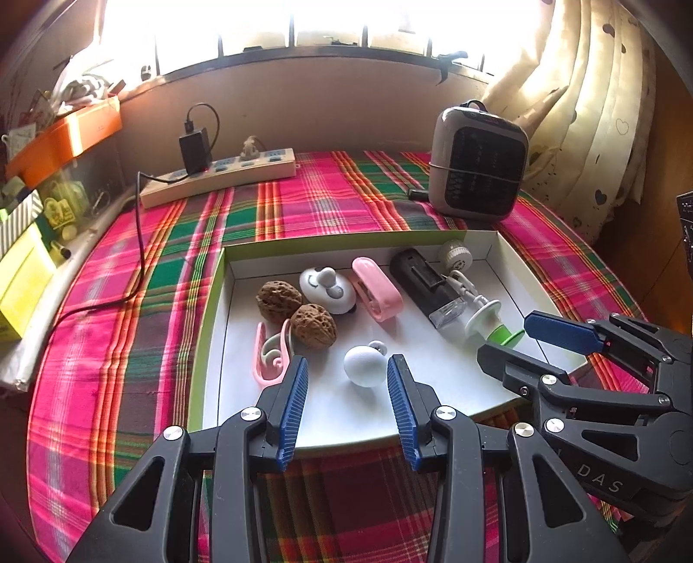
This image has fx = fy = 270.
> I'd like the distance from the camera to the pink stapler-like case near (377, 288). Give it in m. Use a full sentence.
Measured from the camera, the pink stapler-like case near (377, 288) is 0.176 meters away.
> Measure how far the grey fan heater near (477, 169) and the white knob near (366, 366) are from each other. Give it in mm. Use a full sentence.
The grey fan heater near (477, 169) and the white knob near (366, 366) sit about 243 millimeters from each other.
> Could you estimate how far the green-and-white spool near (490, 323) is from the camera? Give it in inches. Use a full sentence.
In camera coordinates, the green-and-white spool near (490, 323) has a depth of 6.3 inches.
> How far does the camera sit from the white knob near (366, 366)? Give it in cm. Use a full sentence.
The white knob near (366, 366) lies at roughly 14.0 centimeters from the camera.
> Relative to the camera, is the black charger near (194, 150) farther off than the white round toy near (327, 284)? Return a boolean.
true
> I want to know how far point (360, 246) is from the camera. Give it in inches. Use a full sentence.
From where the picture was taken, point (360, 246) is about 8.1 inches away.
